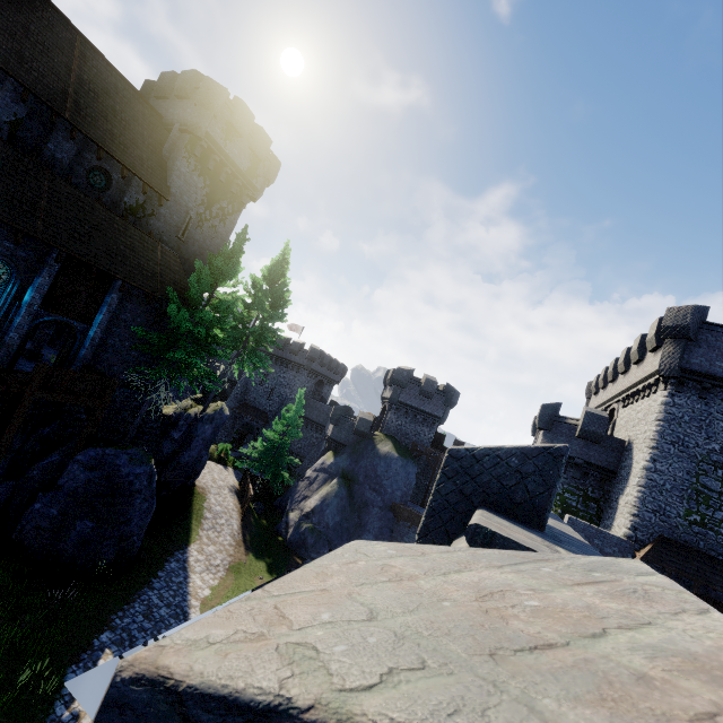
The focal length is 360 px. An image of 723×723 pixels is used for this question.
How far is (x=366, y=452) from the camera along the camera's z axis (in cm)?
3325

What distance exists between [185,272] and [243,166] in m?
8.99

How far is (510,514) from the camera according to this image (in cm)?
403

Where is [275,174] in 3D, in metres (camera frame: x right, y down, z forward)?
(-6.92, -14.97, 28.95)

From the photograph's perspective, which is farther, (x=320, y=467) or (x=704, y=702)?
(x=320, y=467)

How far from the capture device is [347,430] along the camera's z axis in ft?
117

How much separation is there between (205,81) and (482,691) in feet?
100

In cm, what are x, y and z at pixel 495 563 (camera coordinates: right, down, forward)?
(54, 82, 146)

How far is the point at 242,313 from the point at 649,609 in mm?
25630

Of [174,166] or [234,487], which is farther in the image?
[234,487]

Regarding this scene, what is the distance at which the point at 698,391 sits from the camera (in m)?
18.8

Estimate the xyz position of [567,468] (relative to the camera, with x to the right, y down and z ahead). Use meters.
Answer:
(13.98, 7.24, 24.52)

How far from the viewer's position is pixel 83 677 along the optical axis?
12.6 metres

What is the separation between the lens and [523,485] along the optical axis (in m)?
4.06

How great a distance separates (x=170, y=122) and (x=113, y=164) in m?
6.40

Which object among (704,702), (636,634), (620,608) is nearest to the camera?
(704,702)

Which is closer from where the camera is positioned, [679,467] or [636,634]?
[636,634]

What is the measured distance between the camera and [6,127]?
16.0m

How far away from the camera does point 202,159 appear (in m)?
24.5

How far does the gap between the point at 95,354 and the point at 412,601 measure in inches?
916

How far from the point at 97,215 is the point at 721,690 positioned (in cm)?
2418

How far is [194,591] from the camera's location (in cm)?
1925

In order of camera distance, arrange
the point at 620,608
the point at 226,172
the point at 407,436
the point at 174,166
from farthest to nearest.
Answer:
the point at 407,436, the point at 226,172, the point at 174,166, the point at 620,608
